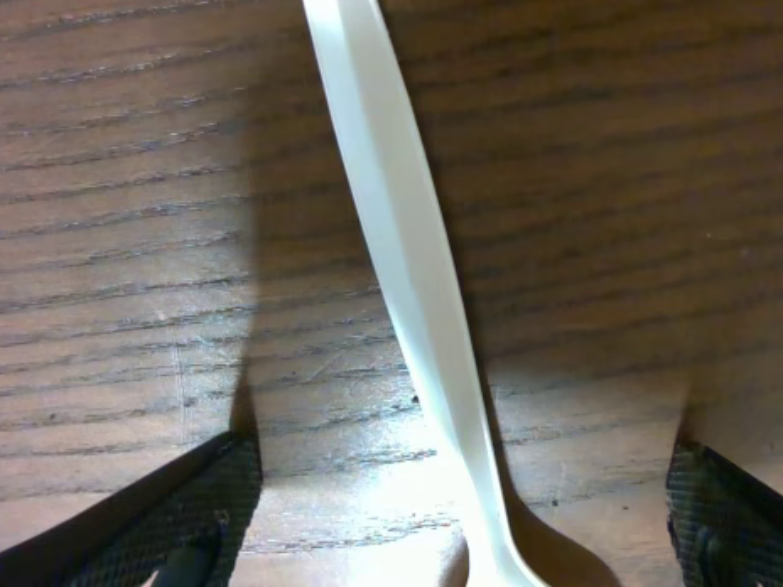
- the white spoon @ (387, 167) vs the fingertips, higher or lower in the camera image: Higher.
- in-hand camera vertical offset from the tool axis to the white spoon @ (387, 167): 5 cm up.
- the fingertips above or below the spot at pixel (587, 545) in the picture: Above.
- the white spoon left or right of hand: Left.
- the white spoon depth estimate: 8 cm.
